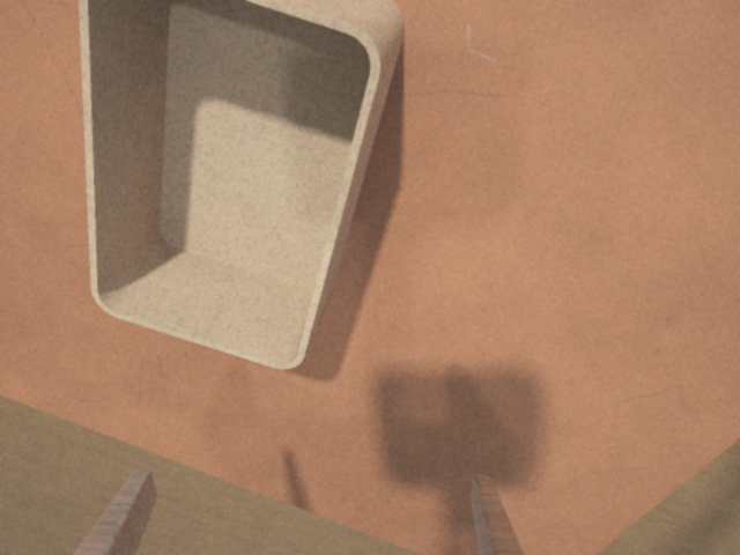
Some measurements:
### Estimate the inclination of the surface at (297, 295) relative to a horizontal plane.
Approximately 90°

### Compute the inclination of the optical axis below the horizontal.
Approximately 55°

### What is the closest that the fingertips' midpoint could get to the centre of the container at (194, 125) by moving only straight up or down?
Approximately 5.8 centimetres

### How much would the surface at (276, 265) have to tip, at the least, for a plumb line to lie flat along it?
Approximately 90°

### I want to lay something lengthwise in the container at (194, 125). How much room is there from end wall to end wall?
Approximately 9.1 centimetres

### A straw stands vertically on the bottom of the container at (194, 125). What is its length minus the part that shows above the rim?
Approximately 3.6 centimetres

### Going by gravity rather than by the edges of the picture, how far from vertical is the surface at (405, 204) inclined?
Approximately 90°

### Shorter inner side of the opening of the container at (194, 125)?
Approximately 5.8 centimetres

